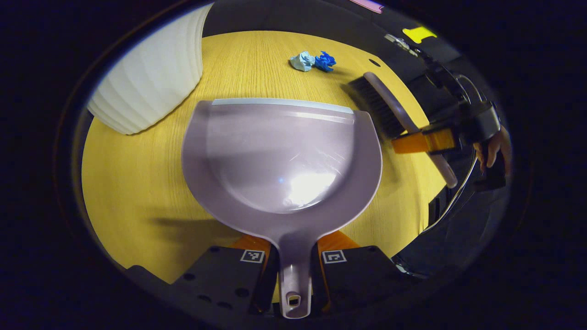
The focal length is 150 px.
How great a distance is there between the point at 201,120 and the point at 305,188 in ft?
0.458

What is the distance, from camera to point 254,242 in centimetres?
9.4

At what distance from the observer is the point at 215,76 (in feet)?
0.525

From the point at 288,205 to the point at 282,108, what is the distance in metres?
0.118

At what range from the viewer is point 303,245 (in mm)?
98

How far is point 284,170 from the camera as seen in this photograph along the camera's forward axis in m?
0.152

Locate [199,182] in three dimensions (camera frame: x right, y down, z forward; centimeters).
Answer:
(-8.3, 1.5, 11.1)

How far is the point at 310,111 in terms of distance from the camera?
0.158m

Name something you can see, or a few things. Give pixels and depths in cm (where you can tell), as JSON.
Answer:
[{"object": "mauve dustpan", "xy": [282, 151], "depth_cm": 15.5}, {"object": "pale blue ball", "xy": [302, 61], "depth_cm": 18.0}, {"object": "dark blue ball", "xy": [325, 62], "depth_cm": 19.9}, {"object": "white ribbed garbage bin", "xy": [151, 73]}, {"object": "small broom", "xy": [387, 110]}, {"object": "wooden desktop", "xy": [137, 183]}]

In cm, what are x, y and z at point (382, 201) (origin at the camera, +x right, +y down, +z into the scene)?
(14.4, 6.1, 19.8)

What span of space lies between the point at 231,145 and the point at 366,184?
0.147 meters

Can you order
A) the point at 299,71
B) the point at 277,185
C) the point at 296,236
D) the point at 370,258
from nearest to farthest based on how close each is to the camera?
the point at 370,258 → the point at 296,236 → the point at 277,185 → the point at 299,71

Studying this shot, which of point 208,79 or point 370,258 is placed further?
point 208,79

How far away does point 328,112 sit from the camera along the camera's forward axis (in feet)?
0.527

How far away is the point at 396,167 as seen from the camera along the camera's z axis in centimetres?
22.1

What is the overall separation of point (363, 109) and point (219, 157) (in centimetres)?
24.9

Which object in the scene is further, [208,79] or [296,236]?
[208,79]

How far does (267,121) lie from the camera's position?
6.02 inches
